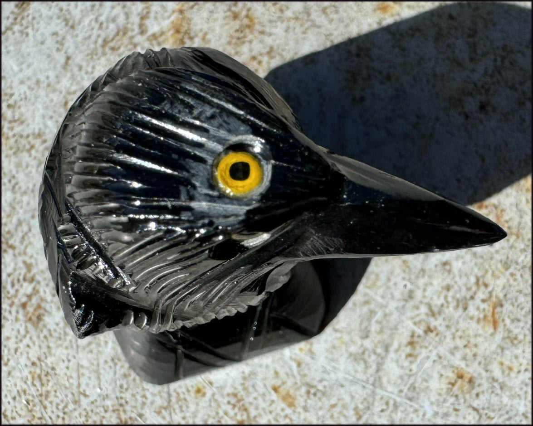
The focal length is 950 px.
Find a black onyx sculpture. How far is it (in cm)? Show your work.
Pixel: (215, 216)
Endpoints: (42, 194), (499, 239)
Size in pixels = sqrt((499 - 42)^2 + (239 - 194)^2) = 459 px
Actual size: about 7.0 cm
Depth = focal length * actual size / size in pixels = 950 * 7.0 / 459 = 14.5 cm
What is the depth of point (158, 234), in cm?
13.9
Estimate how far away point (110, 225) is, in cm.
14.1
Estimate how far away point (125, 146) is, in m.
0.139
